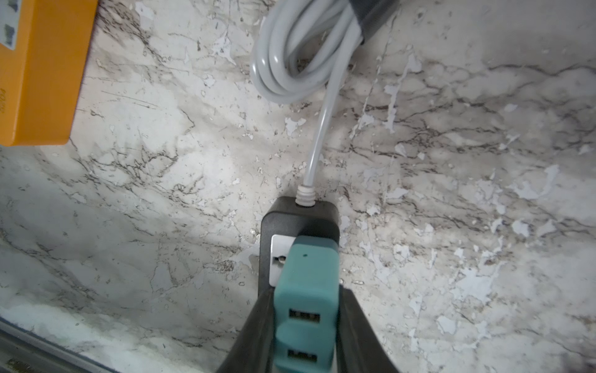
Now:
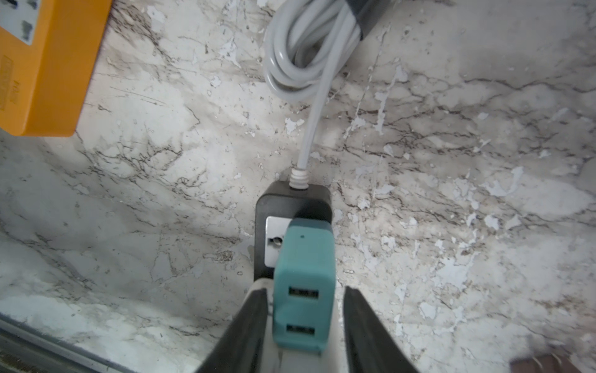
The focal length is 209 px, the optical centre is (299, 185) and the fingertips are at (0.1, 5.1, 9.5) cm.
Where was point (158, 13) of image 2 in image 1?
[146, 9]
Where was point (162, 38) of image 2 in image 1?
[152, 36]
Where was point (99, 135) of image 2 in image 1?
[93, 142]
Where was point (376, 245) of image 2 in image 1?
[388, 254]
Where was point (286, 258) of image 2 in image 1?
[287, 278]
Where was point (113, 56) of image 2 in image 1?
[103, 58]
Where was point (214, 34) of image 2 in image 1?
[206, 29]
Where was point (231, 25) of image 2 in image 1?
[224, 18]
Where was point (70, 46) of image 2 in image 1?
[56, 49]
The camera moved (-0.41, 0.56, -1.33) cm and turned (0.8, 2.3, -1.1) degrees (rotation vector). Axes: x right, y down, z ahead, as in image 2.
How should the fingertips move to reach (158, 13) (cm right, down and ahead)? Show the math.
Match in image 1: (146, 9)
Lens distortion: small
Corrected for the turn = (146, 9) rotated by (-0.8, -2.3, 1.1) degrees = (138, 6)
Parallax in x = 138 - 158 = -20 px
Pixels from centre = 138 - 299 = -161 px
Depth = (focal length * move right - pixels from centre * move ahead) / parallax = (209 * (-0.41) - (-161) * (-1.33)) / (-20) = (-85.69 - 214.13) / (-20) = -299.82 / (-20) = 15.0 cm
Right of the camera ≈ -10.2 cm
Down from the camera ≈ -11.5 cm
From the fingertips = (right, down, depth) - fingertips = (-10.2, -11.5, 15.0) - (0.1, 5.1, 9.5) = (-10.3, -16.6, 5.5) cm
Between the fingers? no
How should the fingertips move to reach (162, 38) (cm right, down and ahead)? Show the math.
Match in image 1: (152, 36)
Lens distortion: small
Corrected for the turn = (152, 36) rotated by (-0.8, -2.3, 1.1) degrees = (144, 33)
Parallax in x = 144 - 162 = -18 px
Pixels from centre = 144 - 299 = -155 px
Depth = (focal length * move right - pixels from centre * move ahead) / parallax = (209 * (-0.41) - (-155) * (-1.33)) / (-18) = (-85.69 - 206.15) / (-18) = -291.84 / (-18) = 16.2 cm
Right of the camera ≈ -10.7 cm
Down from the camera ≈ -10.6 cm
From the fingertips = (right, down, depth) - fingertips = (-10.7, -10.6, 16.2) - (0.1, 5.1, 9.5) = (-10.8, -15.7, 6.7) cm
Between the fingers? no
